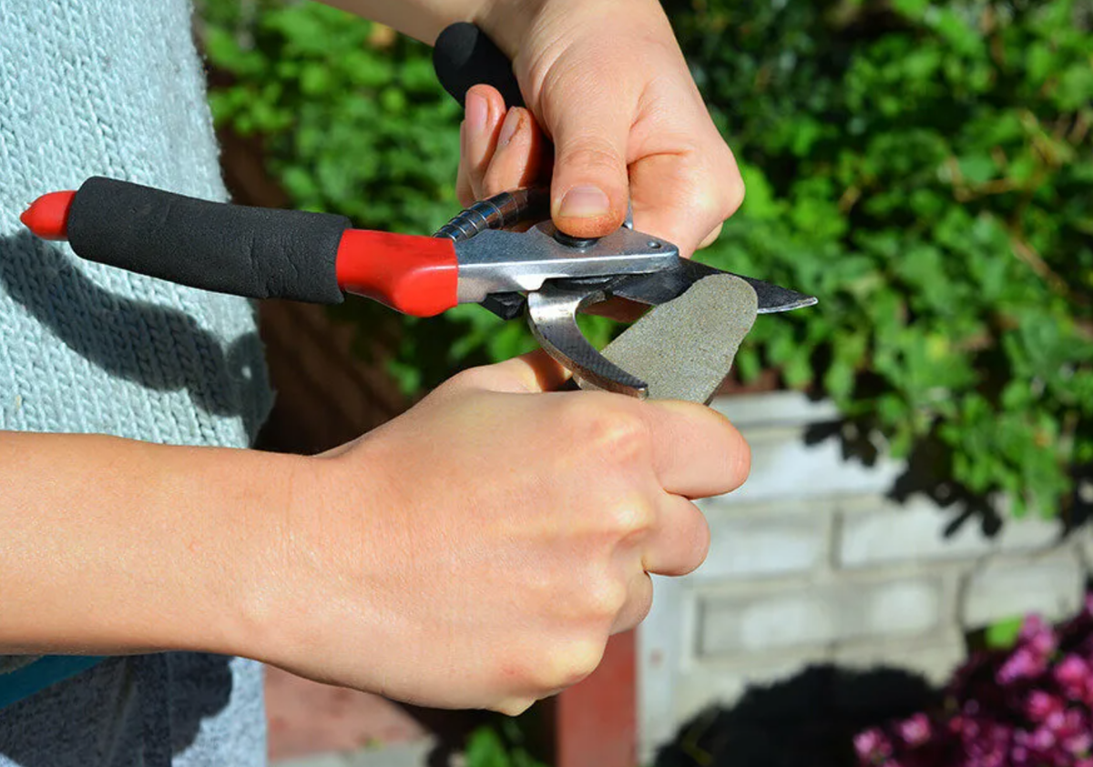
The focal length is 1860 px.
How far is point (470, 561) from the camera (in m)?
0.404
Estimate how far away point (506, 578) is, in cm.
40.6
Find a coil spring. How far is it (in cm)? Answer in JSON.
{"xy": [497, 213], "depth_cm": 51.1}
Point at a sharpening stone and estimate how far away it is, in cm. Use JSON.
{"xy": [689, 340], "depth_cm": 47.6}
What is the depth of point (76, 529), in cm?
39.7
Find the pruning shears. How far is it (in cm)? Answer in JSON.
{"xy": [393, 259], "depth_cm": 45.9}
